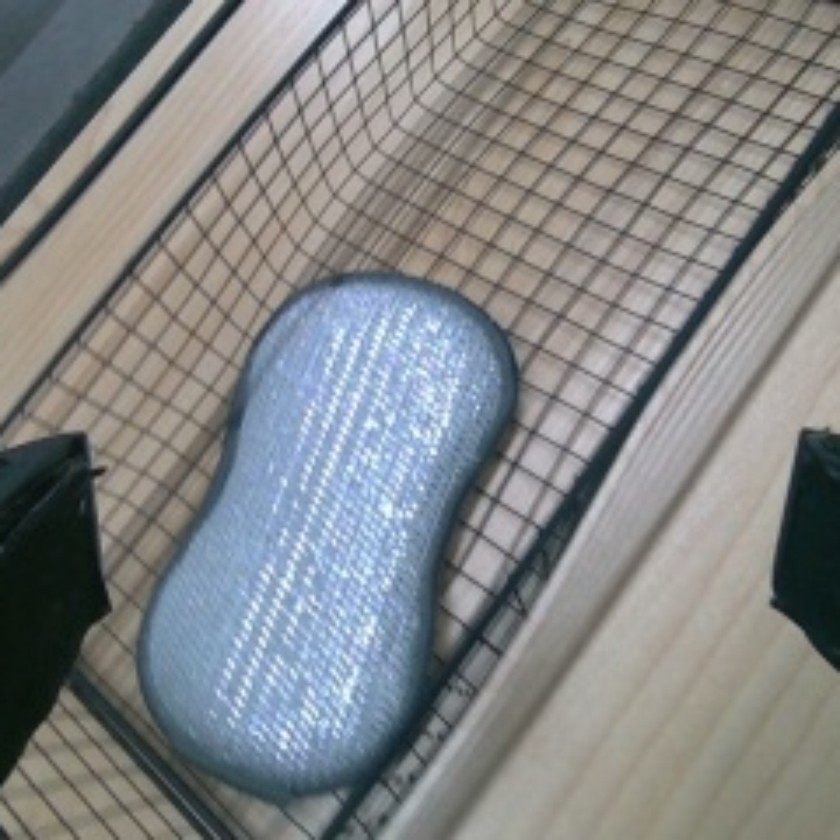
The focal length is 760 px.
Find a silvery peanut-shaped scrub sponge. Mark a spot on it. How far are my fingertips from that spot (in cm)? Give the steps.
Where the fingertips would meet: at (418, 470), depth: about 11.4 cm
Silvery peanut-shaped scrub sponge: at (341, 533), depth: about 24.3 cm
Ahead = object depth - fingertip depth = 24.3 - 11.4 = 12.9 cm
Right of the fingertips: about -1.4 cm
Down from the fingertips: about 2.9 cm
Total distance = sqrt(ahead^2 + right^2 + down^2) = sqrt(12.9^2 + (-1.4)^2 + 2.9^2) = 13.3 cm
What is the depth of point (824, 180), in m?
0.26
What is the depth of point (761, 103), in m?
0.28
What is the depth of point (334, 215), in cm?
31.9
